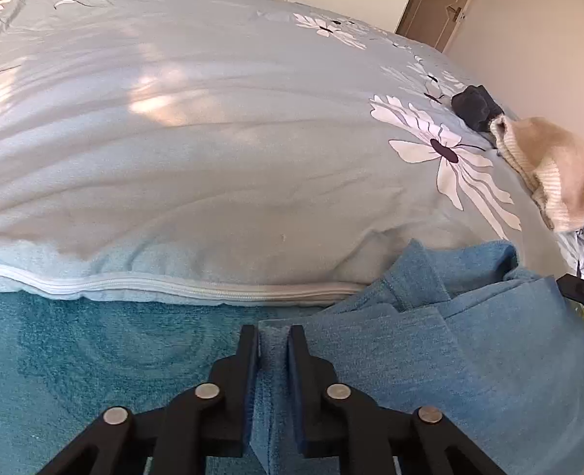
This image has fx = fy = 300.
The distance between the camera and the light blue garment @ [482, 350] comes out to 0.134m.
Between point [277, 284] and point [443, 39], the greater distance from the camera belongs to point [443, 39].
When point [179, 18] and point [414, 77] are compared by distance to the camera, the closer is point [179, 18].
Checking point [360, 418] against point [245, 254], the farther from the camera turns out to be point [245, 254].
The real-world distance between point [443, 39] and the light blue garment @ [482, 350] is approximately 3.188m.
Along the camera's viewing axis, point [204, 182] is 0.171m out.
